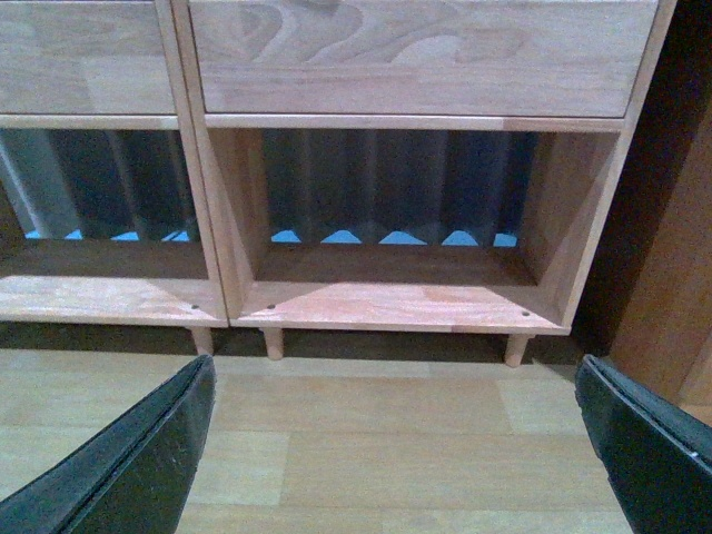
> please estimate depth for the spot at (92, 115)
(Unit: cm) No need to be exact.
About 58 cm.
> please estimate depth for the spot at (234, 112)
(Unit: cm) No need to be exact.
About 57 cm.
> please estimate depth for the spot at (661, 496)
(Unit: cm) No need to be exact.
About 8 cm.
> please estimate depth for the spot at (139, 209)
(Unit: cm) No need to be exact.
About 94 cm.
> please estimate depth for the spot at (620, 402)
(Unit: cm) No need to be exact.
About 8 cm.
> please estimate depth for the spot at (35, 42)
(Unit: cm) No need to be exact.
About 53 cm.
